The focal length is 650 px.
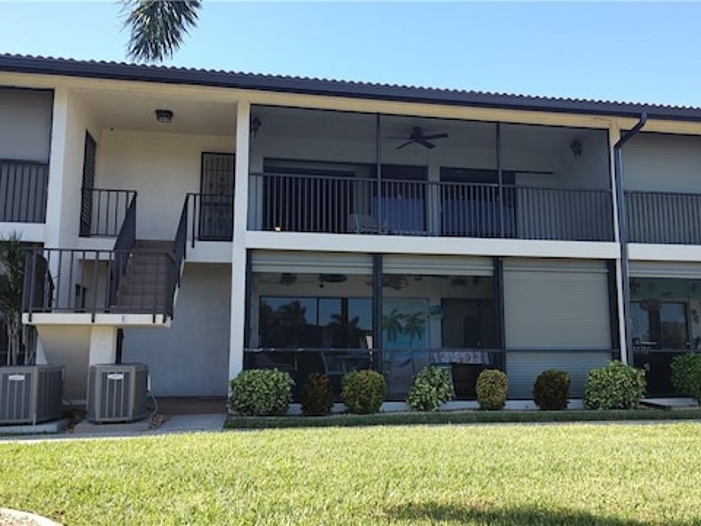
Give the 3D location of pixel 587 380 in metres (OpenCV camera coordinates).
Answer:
(4.15, 2.06, 11.12)

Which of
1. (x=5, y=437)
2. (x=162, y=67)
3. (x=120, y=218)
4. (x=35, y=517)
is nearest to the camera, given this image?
(x=35, y=517)

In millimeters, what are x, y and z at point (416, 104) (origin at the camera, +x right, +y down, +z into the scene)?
(1201, -2855, 11603)

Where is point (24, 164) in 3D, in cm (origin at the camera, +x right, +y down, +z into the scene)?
(-536, -162, 1091)

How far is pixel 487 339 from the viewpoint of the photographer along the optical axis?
41.1 feet

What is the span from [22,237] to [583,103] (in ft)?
32.4

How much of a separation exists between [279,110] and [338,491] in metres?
8.37

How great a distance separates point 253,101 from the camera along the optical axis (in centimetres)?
1144

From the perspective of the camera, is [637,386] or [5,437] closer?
[5,437]

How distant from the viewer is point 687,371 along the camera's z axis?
11207 mm

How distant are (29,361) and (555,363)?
885 centimetres

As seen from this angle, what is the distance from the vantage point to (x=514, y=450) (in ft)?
22.3

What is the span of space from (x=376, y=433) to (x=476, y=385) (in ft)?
11.1

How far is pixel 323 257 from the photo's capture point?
1140 centimetres

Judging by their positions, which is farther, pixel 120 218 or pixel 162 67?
pixel 120 218

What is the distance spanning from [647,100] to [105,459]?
35.9 feet

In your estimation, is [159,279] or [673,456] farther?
[159,279]

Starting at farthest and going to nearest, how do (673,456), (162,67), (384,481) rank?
(162,67) → (673,456) → (384,481)

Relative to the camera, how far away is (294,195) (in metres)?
13.4

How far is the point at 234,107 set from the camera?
11.9 meters

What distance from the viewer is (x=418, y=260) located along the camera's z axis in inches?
458

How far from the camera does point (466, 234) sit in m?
13.9

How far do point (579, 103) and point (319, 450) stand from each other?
8172 mm
